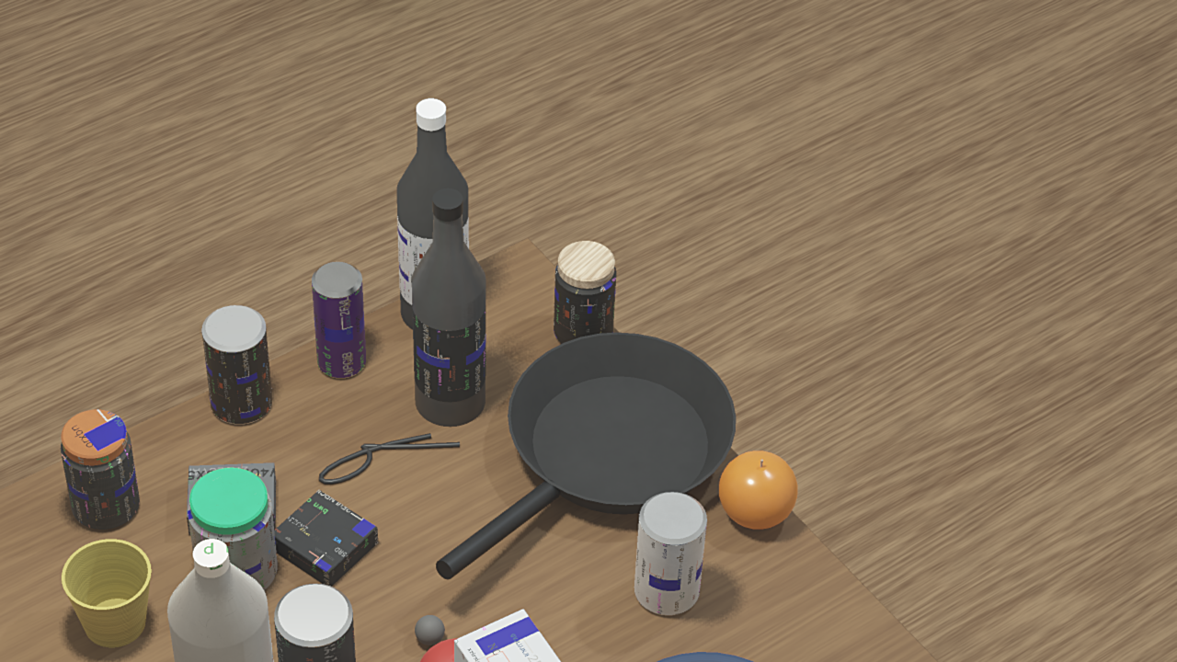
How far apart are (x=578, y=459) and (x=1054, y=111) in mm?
2051

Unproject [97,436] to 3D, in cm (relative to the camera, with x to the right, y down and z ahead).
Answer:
(-48.8, 10.5, 252.4)

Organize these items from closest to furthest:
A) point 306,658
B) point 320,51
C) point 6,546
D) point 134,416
point 306,658 < point 6,546 < point 134,416 < point 320,51

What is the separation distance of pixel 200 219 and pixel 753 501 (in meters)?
1.88

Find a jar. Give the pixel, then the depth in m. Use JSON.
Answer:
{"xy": [99, 469], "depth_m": 2.519}

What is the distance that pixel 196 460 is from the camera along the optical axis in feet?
8.72

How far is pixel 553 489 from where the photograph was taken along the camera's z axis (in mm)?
2591

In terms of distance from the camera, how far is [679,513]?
8.115 feet

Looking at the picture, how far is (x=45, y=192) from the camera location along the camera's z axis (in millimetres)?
4253

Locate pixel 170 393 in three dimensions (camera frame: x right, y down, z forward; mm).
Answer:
(-652, 97, 3957)

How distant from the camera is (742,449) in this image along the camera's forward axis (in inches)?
154.13

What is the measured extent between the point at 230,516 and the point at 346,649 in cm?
17.8

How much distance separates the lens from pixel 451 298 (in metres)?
2.56

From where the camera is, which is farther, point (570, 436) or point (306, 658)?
point (570, 436)

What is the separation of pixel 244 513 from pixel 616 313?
1701 mm

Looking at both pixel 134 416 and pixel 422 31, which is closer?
pixel 134 416

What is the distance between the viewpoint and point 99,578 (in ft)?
8.22

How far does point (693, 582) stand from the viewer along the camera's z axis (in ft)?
8.24
